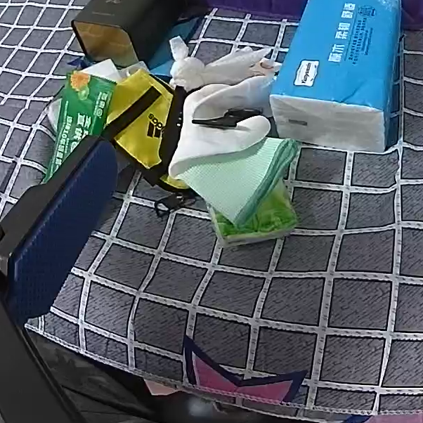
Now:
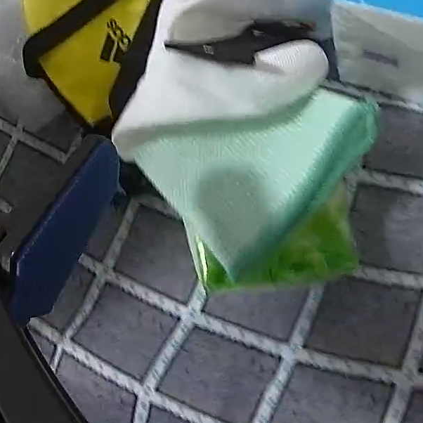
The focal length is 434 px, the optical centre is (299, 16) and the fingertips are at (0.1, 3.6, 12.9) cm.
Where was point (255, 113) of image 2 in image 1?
[238, 150]
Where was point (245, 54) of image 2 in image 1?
[231, 123]
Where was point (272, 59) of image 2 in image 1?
[244, 124]
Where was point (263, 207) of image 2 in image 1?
[246, 192]
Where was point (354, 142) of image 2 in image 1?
[285, 157]
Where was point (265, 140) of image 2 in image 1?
[244, 162]
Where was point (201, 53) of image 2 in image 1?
[209, 124]
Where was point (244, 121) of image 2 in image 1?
[233, 154]
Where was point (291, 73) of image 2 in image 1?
[254, 130]
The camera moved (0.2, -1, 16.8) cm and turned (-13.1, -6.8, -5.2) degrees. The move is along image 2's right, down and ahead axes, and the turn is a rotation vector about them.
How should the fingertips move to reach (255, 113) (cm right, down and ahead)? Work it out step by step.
In image 1: (238, 150)
Lens distortion: too large to triangulate
Estimated depth: about 13.8 cm
Right of the camera = (x - centre x) * depth / focal length = (255 - 299) * 13.8 / 434 = -1.4 cm
Down from the camera = (y - centre y) * depth / focal length = (113 - 16) * 13.8 / 434 = 3.1 cm
Offset = (right, down, depth) - fingertips = (-1.4, 3.1, 13.8) - (0.1, 3.6, 12.9) = (-1.5, -0.5, 0.9) cm
If I closed now, would that point be between the fingertips? maybe
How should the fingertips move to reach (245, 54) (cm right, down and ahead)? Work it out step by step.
In image 1: (231, 123)
Lens distortion: too large to triangulate
Estimated depth: about 14.6 cm
Right of the camera = (x - centre x) * depth / focal length = (245 - 299) * 14.6 / 434 = -1.8 cm
Down from the camera = (y - centre y) * depth / focal length = (54 - 16) * 14.6 / 434 = 1.3 cm
Offset = (right, down, depth) - fingertips = (-1.8, 1.3, 14.6) - (0.1, 3.6, 12.9) = (-1.9, -2.3, 1.7) cm
If I closed now, would that point be between the fingertips? no
